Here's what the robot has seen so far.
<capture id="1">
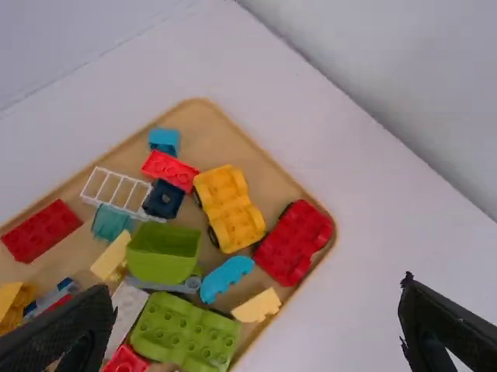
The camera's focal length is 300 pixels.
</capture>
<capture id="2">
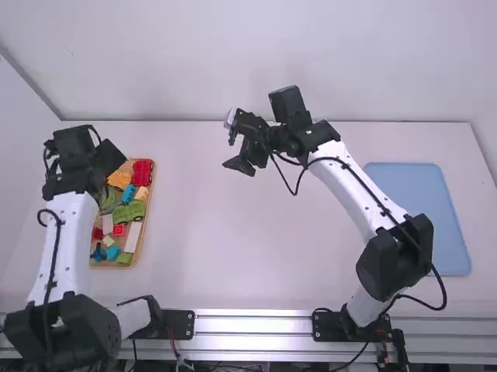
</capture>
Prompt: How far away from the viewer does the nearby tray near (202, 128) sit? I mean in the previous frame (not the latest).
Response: 39.6 cm

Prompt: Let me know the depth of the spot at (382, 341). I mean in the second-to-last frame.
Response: 34.2 cm

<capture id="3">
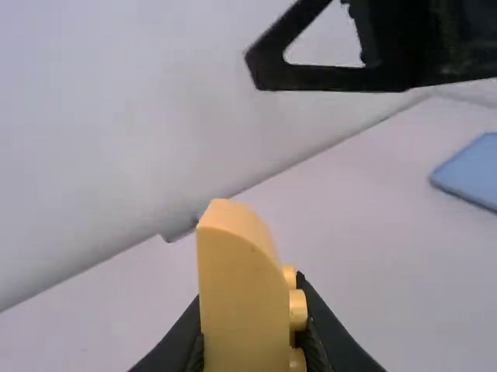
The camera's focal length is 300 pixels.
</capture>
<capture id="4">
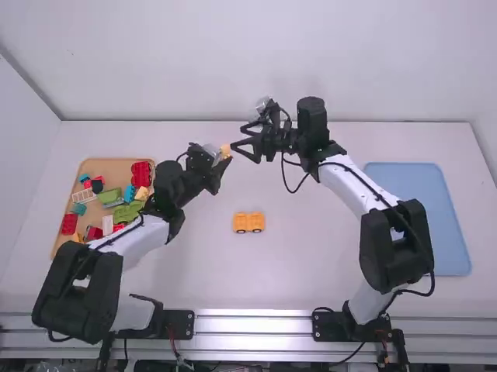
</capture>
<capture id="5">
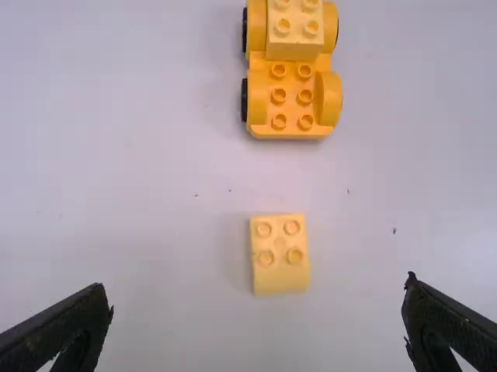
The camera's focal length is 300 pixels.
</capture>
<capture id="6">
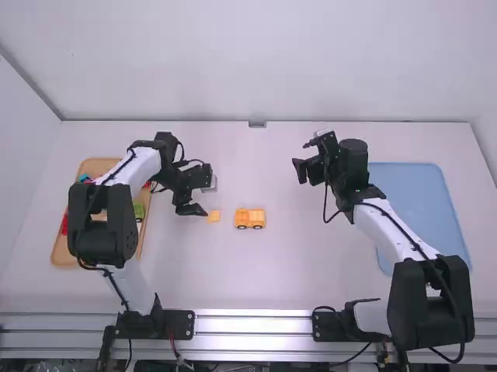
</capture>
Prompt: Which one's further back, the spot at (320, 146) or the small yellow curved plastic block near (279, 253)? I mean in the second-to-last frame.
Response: the spot at (320, 146)

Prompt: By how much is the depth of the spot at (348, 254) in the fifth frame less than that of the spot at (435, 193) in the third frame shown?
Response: 30.1 cm

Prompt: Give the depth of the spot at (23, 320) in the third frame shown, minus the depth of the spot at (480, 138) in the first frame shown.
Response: -5.3 cm

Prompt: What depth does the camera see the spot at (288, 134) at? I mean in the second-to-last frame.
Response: 18.3 cm

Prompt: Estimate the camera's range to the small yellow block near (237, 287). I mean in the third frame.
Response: 6.4 cm

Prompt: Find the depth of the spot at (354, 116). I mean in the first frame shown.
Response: 45.4 cm

